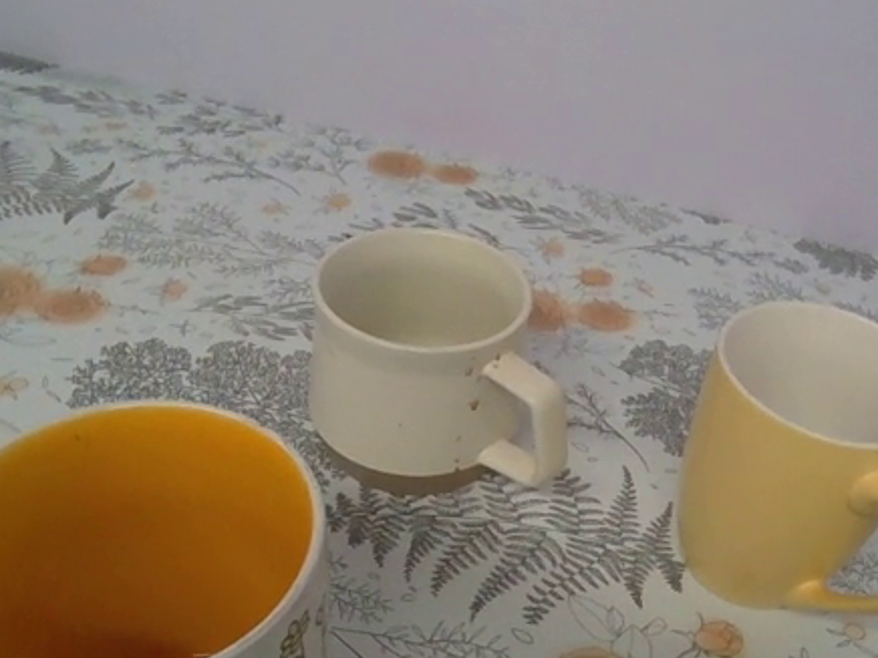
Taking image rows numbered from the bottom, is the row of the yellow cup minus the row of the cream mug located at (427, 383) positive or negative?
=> negative
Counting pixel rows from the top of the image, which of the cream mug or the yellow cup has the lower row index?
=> the cream mug
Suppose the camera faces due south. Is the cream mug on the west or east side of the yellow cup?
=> east
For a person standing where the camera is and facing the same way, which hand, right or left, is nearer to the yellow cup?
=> right
